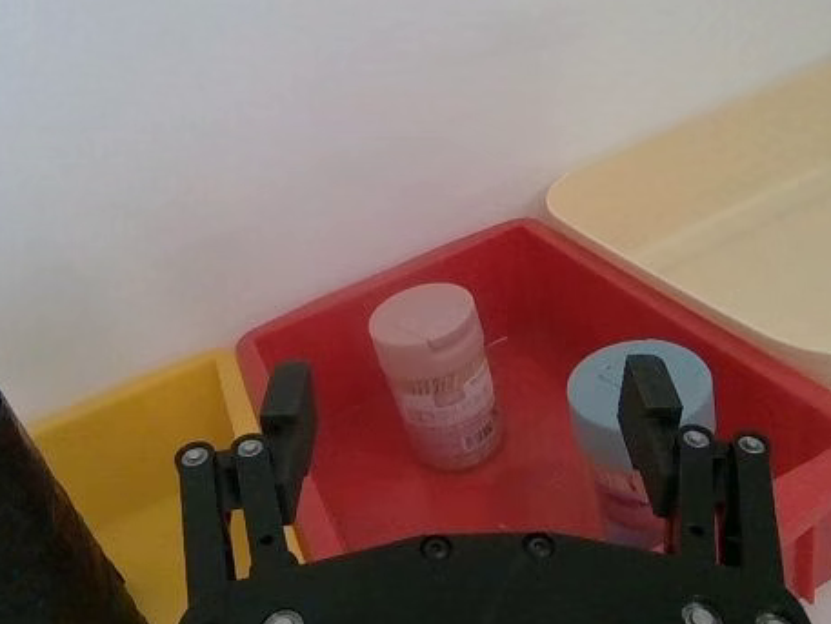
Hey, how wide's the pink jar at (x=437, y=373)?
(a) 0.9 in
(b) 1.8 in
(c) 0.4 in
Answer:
b
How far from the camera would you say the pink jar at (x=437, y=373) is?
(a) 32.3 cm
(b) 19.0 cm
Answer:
a
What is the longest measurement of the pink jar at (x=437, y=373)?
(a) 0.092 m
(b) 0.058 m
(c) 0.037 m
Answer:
a
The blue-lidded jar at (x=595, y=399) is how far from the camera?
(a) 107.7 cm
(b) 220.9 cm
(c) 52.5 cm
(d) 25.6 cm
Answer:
d
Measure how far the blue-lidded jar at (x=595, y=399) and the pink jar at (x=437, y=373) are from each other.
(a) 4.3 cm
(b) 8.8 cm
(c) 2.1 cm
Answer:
b
